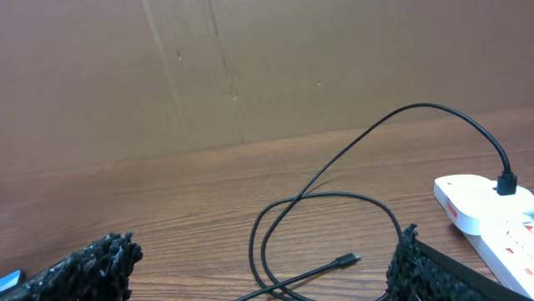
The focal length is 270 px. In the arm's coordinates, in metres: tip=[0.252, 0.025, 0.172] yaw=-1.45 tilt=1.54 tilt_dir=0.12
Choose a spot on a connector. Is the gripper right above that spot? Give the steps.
Connector: at (506, 180)
Where the gripper would land: below the picture
Gap right in the picture ≈ 0.212 m
Gap up in the picture ≈ 0.148 m
Picture right, in the arm's axes = (cos(yaw), sin(yaw)) = (cos(-1.45), sin(-1.45)) = (0.121, -0.993)
Picture up, in the arm's axes = (-sin(yaw), cos(yaw)) = (0.993, 0.121)
Move = gap right × picture right + gap up × picture up = 0.212 × (0.121, -0.993) + 0.148 × (0.993, 0.121) = (0.173, -0.193) m
New position = tip + move = (0.252, 0.025) + (0.173, -0.193) = (0.425, -0.168) m
Distance to move = √(0.173² + (-0.193)²) = 0.259 m
Lined up (within 0.02 m)? 0.259 ≥ 0.02, so no
